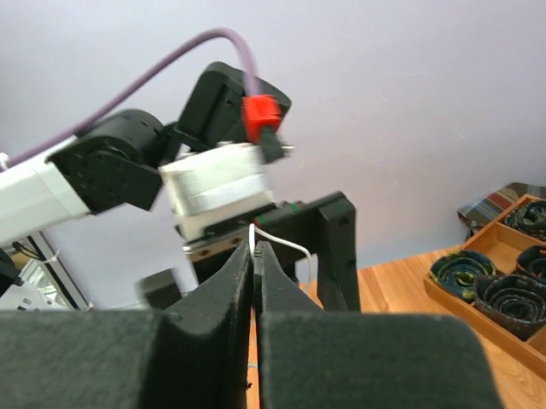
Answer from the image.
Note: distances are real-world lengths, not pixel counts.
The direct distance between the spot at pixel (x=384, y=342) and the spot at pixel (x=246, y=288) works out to 7.0 cm.
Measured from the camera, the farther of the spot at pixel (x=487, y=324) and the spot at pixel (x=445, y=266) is the spot at pixel (x=445, y=266).
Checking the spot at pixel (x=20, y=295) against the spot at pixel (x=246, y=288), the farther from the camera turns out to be the spot at pixel (x=20, y=295).
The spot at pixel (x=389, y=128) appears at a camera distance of 65.1 cm.
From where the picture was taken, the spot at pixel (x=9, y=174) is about 28.0 cm away.
